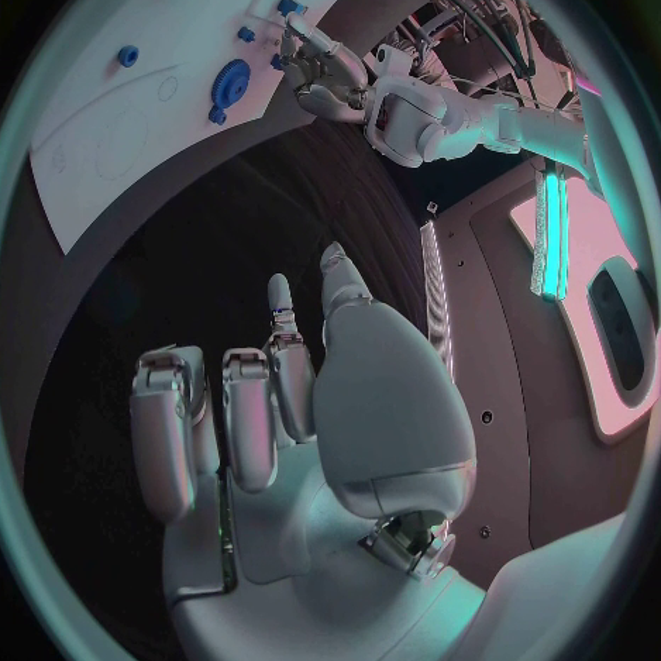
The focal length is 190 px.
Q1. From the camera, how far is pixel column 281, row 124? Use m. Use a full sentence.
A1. Seen from the camera, pixel column 281, row 124 lies at a depth of 0.40 m.

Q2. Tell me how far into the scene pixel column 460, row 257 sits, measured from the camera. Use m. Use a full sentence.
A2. From where the picture was taken, pixel column 460, row 257 is about 1.87 m away.

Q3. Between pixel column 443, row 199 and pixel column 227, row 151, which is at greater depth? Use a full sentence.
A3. Seen from the camera, of pixel column 443, row 199 and pixel column 227, row 151 the further one is pixel column 443, row 199.

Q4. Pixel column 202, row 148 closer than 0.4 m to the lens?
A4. yes

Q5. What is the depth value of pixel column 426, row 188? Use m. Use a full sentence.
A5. From where the picture was taken, pixel column 426, row 188 is about 2.43 m away.

